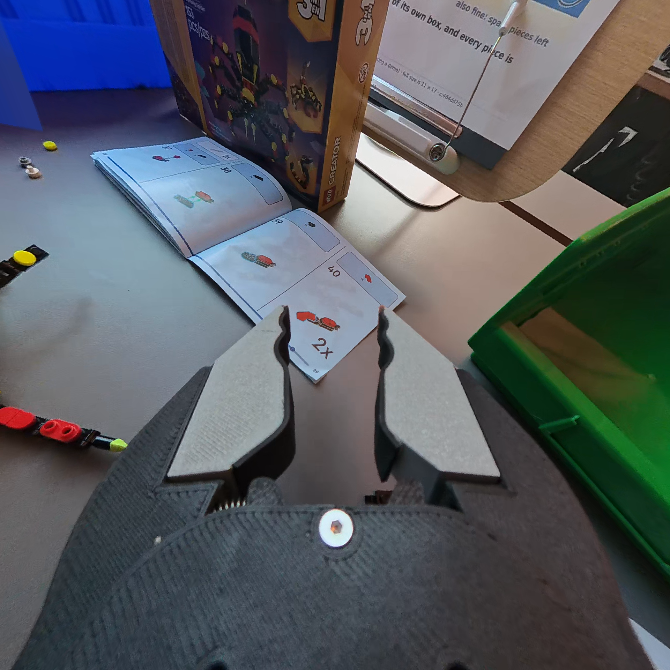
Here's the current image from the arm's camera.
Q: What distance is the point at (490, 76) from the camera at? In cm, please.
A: Estimated at 19.6 cm.
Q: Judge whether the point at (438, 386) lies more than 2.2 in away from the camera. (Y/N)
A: Y.
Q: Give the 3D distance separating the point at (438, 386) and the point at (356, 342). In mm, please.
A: I get 113 mm.
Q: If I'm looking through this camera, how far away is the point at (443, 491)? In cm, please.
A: Depth: 6.3 cm.
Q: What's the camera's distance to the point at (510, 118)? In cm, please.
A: The camera is 19.8 cm from the point at (510, 118).
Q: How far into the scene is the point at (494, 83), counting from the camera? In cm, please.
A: 19.6 cm, roughly.
